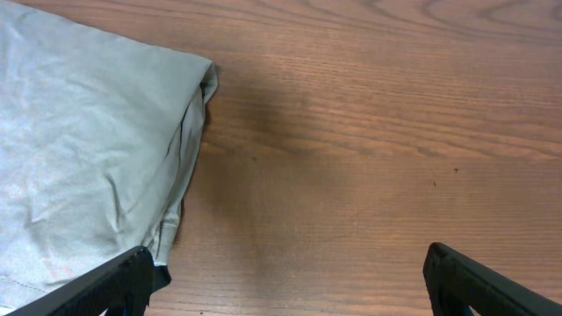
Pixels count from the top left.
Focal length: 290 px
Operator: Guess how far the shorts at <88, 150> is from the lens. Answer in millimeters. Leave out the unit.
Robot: 239
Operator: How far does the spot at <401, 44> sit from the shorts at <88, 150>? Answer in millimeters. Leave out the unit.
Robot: 416
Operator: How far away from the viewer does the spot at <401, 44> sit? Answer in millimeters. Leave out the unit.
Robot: 418
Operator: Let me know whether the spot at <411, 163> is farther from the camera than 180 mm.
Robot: yes
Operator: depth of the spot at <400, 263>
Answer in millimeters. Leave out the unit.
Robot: 315
